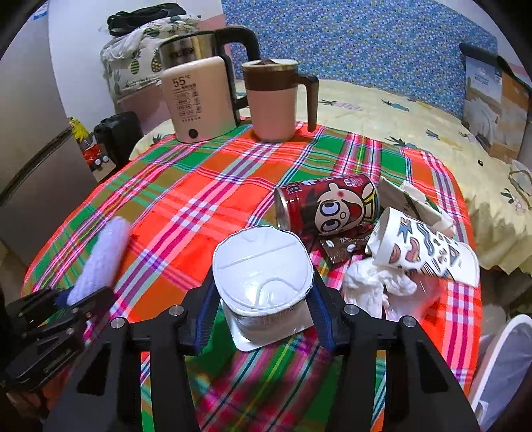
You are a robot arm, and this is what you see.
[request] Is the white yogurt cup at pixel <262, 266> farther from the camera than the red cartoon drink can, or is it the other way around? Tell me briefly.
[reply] I think the red cartoon drink can.
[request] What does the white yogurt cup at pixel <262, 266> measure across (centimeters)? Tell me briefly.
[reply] Roughly 4 centimetres.
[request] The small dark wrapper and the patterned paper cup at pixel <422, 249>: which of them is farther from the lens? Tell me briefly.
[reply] It would be the small dark wrapper.
